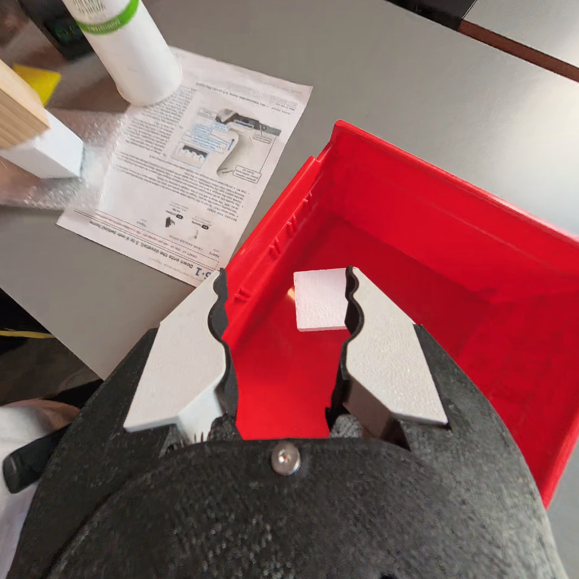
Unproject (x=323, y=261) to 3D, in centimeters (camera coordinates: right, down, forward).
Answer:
(3.6, -3.0, 26.0)

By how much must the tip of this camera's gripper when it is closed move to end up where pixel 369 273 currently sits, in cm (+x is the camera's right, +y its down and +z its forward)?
(8.5, -0.4, 10.1)

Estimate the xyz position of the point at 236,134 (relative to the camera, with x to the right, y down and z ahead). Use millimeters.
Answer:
(-65, -191, 299)

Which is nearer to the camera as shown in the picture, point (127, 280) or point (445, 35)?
point (127, 280)

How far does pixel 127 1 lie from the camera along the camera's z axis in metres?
0.24

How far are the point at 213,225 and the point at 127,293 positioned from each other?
123mm

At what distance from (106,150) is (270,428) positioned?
0.37 metres

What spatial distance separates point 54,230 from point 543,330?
488 mm

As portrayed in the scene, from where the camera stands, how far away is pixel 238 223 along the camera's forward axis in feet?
0.91

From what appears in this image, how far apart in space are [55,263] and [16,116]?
0.473 ft

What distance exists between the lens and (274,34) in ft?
1.06

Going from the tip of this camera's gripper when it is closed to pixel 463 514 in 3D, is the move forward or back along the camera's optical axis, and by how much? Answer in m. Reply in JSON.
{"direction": "back", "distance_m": 0.110}

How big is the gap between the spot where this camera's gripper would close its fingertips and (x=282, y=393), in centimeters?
14.5

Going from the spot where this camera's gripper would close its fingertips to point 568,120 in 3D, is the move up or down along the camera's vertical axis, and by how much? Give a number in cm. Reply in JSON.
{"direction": "up", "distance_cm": 17.6}

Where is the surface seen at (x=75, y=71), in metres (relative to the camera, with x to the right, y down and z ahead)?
(-0.294, -0.300, 0.334)

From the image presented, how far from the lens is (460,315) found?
24.0cm

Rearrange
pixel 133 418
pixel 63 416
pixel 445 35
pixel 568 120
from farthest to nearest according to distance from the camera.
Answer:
1. pixel 63 416
2. pixel 445 35
3. pixel 568 120
4. pixel 133 418

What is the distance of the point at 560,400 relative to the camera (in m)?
0.14

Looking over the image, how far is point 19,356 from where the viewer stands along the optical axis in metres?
1.34

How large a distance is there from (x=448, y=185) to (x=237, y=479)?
19.9 centimetres

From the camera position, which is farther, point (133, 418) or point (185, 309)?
point (185, 309)

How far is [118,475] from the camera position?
51 millimetres

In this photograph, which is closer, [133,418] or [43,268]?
[133,418]

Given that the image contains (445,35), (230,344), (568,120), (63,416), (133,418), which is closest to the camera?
(133,418)

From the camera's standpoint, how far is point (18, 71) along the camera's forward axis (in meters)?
0.34

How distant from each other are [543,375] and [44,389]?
1920 millimetres

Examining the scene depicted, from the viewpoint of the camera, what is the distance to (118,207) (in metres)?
0.29
